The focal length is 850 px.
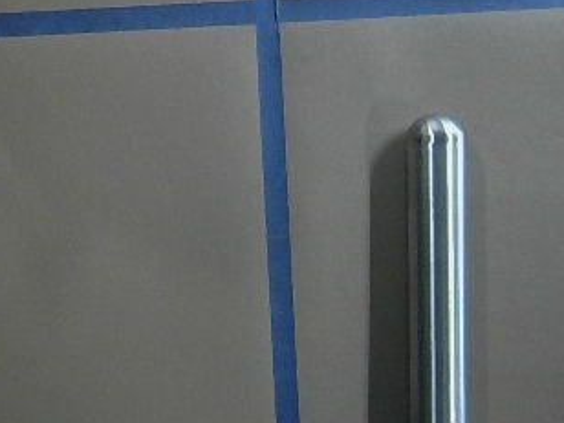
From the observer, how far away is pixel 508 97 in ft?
1.189

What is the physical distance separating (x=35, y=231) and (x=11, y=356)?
2.06 inches

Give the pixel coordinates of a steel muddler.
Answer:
[436,348]

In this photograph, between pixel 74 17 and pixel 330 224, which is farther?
pixel 330 224

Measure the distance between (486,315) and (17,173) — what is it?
20.3cm

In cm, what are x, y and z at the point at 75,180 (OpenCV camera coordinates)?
(-8.4, -1.3, 34.1)

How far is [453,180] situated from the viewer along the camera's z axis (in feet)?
1.130

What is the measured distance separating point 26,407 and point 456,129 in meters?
0.207

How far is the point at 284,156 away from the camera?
35.2 centimetres

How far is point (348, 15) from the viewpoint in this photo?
35.1 centimetres

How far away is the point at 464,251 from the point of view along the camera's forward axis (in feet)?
1.149

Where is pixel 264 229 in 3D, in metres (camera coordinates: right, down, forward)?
(-0.007, 0.008, 0.353)

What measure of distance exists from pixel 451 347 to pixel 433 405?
0.025 meters

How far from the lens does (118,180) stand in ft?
1.126

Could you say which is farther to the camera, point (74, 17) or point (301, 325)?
point (301, 325)

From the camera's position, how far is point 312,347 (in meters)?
0.360

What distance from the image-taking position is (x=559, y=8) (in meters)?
0.363
